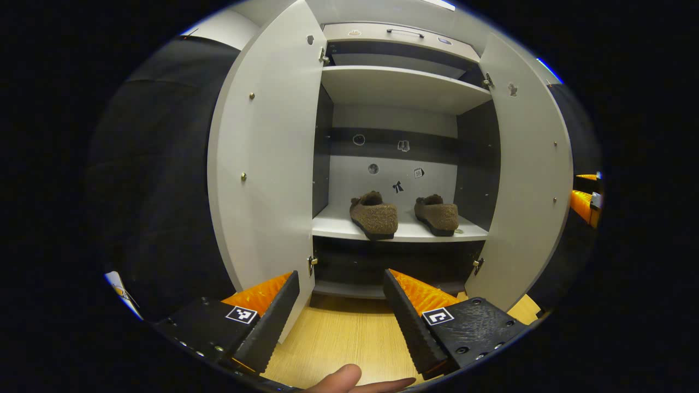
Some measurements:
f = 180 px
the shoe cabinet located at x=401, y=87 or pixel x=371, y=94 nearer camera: The shoe cabinet located at x=401, y=87
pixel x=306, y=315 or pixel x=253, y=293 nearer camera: Pixel x=253, y=293
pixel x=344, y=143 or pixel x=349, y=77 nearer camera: Pixel x=349, y=77
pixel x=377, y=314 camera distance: 19.6 inches
